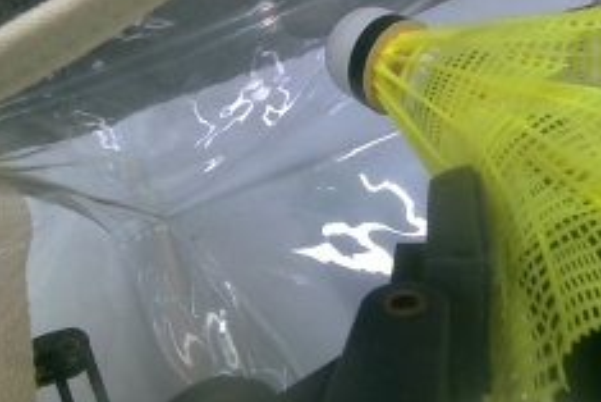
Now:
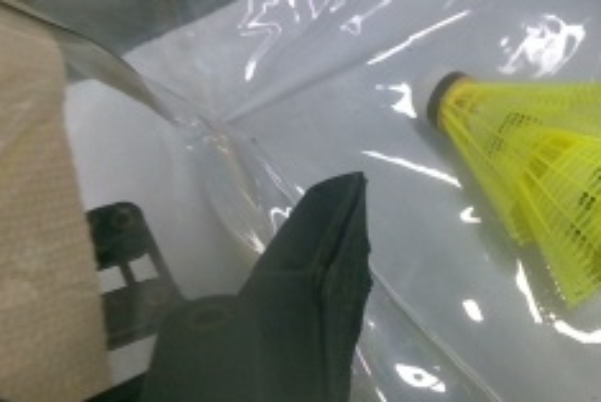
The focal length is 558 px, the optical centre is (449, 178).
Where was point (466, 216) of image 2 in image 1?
hidden
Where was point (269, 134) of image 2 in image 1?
[210, 231]
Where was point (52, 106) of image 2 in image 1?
[18, 265]
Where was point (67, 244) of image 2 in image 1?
[17, 395]
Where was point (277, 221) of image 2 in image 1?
[211, 322]
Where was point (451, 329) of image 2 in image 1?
out of view
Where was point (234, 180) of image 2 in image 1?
[170, 277]
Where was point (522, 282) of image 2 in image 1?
hidden
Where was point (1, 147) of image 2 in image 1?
out of view
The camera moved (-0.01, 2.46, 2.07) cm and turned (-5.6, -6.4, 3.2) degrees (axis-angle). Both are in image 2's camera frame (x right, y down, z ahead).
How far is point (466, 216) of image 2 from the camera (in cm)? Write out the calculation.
Match in image 1: hidden, so can't triangulate
Estimated depth ≈ 23.2 cm
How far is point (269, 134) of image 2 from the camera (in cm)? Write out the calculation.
Match in image 1: (210, 231)
Lens distortion: small
With the camera's turn undone = (210, 231) rotated by (5.6, 6.4, -3.2) degrees = (283, 186)
Disparity in y = 186 - 134 = 52 px
Pixels from centre = 186 - 178 = 8 px
Depth = (focal length × move down - pixels from centre × move ahead) / disparity = (558 × 2.46 - 8 × 2.07) / 52 = (1372.68 - 16.56) / 52 = 1356.12 / 52 = 26.1 cm
